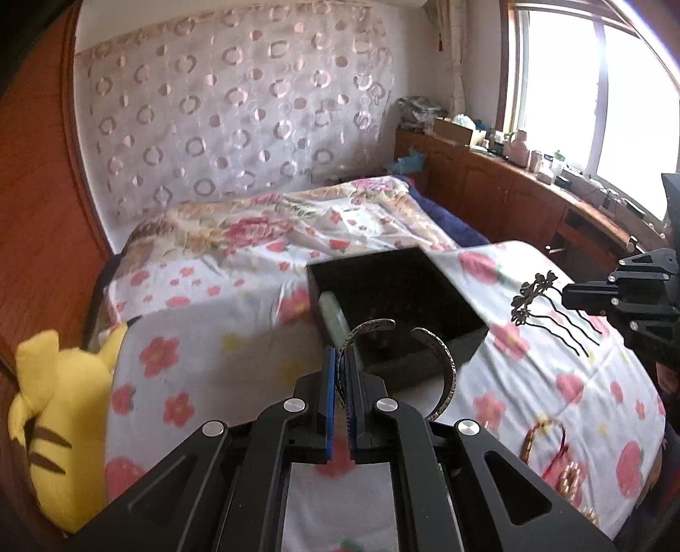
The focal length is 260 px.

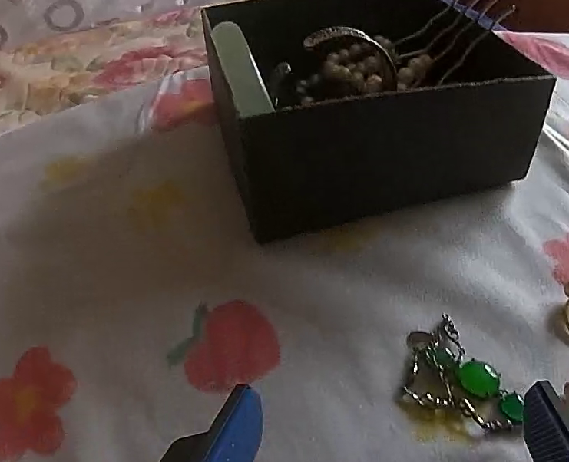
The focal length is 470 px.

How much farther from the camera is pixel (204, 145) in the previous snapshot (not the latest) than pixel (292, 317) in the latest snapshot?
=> 1.26 m.
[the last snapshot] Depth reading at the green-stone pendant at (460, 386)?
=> 0.13 m.
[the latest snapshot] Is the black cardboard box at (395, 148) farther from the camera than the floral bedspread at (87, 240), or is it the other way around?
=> The floral bedspread.
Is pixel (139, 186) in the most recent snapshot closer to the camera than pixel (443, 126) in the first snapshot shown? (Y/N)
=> Y.
